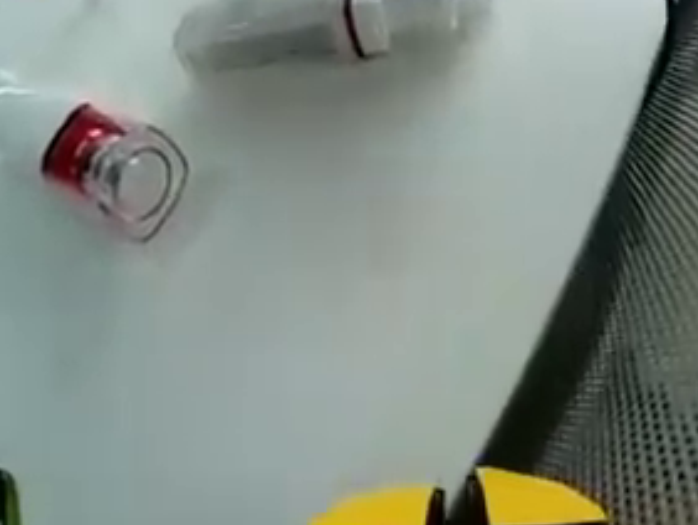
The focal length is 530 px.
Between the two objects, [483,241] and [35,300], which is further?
[35,300]

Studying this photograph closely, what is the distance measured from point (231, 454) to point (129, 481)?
4.4 centimetres

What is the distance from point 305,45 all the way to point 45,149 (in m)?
0.117

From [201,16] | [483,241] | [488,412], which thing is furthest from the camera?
[201,16]

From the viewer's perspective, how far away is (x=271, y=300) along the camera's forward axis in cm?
17.3

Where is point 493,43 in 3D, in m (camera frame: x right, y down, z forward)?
(0.056, -0.089, 0.192)

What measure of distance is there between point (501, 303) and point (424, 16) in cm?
11.5

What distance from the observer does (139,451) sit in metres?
0.164

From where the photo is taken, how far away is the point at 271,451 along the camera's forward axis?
0.152m

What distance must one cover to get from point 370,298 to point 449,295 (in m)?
0.025

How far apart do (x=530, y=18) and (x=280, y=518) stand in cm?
21.0

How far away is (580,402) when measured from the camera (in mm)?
139

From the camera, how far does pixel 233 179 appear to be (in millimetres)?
199

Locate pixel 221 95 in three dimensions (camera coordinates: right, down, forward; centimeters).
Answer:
(-5.9, -7.3, 22.2)

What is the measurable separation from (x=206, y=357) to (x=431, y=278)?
80 mm

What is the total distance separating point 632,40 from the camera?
6.92 inches

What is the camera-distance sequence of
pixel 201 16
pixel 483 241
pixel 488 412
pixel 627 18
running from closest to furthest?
pixel 488 412 → pixel 483 241 → pixel 627 18 → pixel 201 16

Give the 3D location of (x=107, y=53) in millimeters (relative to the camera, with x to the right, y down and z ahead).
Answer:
(-151, -120, 274)

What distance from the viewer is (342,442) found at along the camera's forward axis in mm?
147

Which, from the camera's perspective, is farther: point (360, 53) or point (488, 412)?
point (360, 53)

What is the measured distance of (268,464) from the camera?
0.151 meters

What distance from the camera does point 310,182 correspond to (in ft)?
0.615

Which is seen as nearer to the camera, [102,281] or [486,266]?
[486,266]
